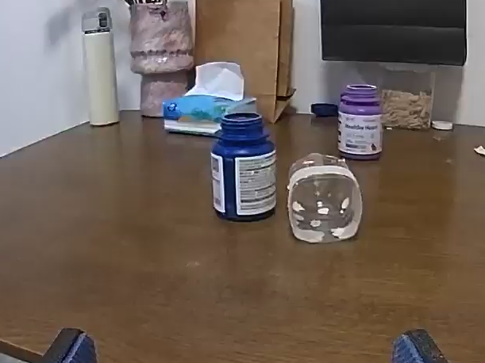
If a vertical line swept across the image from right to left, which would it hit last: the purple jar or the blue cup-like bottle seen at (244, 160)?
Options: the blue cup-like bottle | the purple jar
the blue cup-like bottle
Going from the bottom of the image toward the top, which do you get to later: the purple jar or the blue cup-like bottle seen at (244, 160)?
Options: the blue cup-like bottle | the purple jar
the purple jar
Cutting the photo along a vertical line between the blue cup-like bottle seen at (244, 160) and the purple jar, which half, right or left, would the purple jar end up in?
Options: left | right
right
